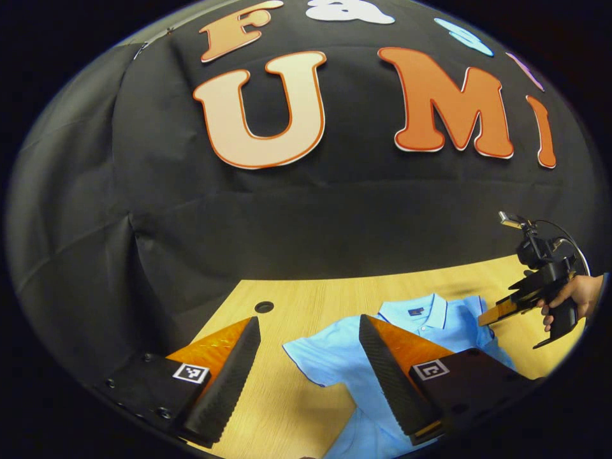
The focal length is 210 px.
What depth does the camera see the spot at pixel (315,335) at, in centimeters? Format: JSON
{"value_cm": 37.7}
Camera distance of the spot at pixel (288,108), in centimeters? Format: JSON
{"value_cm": 36.6}
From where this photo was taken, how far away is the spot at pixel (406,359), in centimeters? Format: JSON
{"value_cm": 7.4}
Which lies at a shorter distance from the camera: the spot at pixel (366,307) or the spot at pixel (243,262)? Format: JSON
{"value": "spot at pixel (366,307)"}
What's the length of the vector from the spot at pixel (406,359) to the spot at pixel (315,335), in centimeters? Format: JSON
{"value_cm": 35.4}
